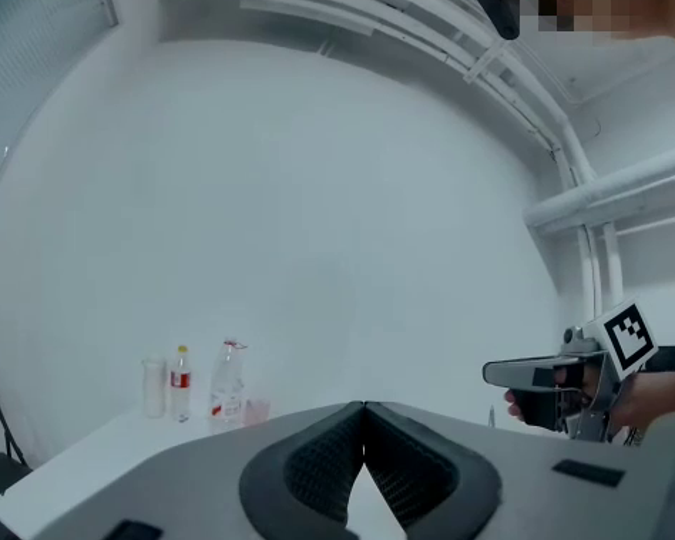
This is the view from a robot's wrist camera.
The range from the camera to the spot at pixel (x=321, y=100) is 97 cm.
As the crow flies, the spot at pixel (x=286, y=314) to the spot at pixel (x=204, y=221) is 44 cm.
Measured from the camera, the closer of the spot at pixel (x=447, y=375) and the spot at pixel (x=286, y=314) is the spot at pixel (x=286, y=314).
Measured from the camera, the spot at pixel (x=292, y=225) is 79 cm away.
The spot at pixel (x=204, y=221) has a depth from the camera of 71 cm.
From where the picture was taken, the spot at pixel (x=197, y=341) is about 62 cm away.
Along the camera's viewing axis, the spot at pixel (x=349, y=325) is 76 cm out.
